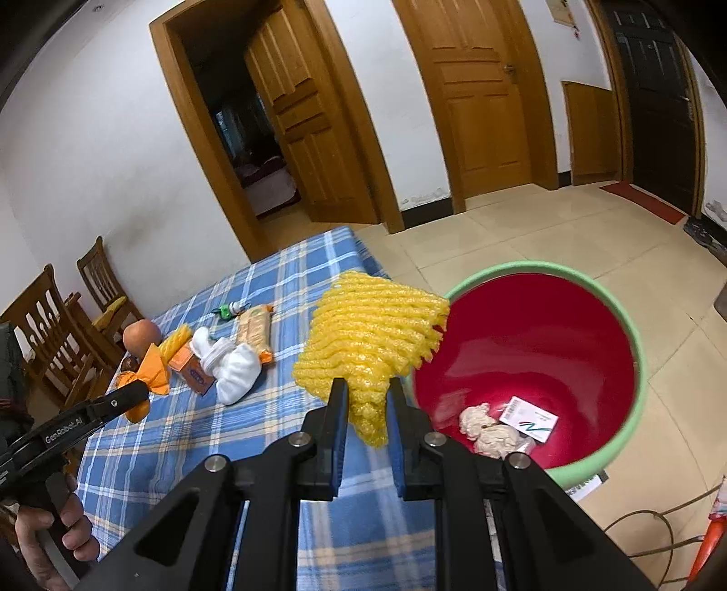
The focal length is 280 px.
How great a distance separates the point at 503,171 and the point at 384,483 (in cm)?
224.3

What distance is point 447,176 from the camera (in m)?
1.528

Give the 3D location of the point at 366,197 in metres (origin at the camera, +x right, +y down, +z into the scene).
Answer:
(0.017, -0.801, 1.782)

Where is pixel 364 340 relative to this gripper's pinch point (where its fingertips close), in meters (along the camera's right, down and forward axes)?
(-0.001, -0.024, 0.014)

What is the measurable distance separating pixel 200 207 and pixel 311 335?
1.668m

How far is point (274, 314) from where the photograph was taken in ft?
1.133

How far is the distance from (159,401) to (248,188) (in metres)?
3.376

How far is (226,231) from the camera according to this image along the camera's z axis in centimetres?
150.3

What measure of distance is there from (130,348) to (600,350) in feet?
2.274

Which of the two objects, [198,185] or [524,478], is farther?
[198,185]

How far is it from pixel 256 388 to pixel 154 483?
166mm

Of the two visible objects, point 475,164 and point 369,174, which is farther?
point 475,164

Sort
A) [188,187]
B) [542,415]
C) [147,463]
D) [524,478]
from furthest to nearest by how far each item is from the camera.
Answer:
1. [188,187]
2. [542,415]
3. [147,463]
4. [524,478]

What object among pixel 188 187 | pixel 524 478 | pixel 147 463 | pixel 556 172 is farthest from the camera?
pixel 556 172

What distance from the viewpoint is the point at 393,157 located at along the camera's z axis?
1.414 meters

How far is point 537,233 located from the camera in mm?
1269

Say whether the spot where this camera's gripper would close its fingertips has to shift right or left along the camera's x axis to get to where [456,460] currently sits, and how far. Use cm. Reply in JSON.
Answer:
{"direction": "right", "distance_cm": 2.4}

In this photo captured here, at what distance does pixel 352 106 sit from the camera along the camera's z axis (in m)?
1.191

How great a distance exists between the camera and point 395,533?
0.130 meters

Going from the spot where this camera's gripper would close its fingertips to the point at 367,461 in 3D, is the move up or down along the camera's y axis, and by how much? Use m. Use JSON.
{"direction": "down", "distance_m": 0.063}

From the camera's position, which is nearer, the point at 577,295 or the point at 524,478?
the point at 524,478

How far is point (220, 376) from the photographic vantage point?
237mm

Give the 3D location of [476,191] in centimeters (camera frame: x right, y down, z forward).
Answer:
(82.8, -92.3, 180.2)

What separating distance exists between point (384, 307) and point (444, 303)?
0.111ft

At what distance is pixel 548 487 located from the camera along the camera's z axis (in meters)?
0.051

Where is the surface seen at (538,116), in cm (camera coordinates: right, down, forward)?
(126.5, -145.4, 133.9)

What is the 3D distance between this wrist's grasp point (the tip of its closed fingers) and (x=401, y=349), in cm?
2.7
